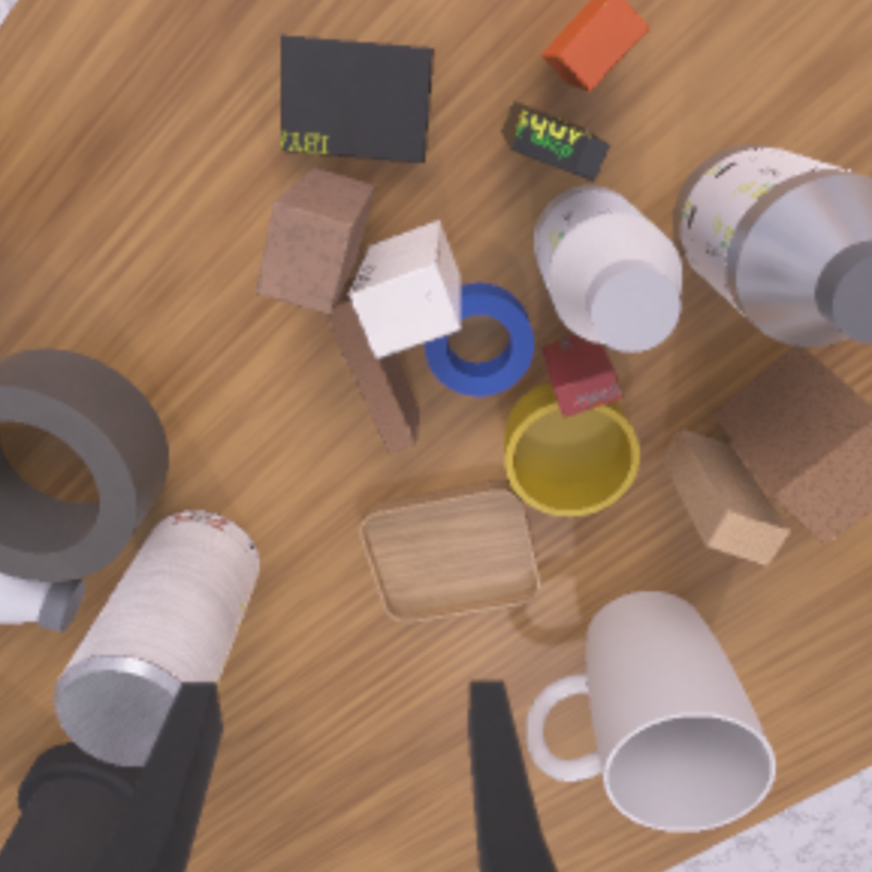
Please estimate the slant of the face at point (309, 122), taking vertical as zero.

about 90°

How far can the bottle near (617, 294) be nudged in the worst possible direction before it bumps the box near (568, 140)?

about 0.014 metres

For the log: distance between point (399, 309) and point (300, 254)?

about 0.043 metres

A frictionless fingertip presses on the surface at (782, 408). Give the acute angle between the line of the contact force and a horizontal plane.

about 0°

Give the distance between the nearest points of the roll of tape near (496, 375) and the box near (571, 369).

about 0.006 metres

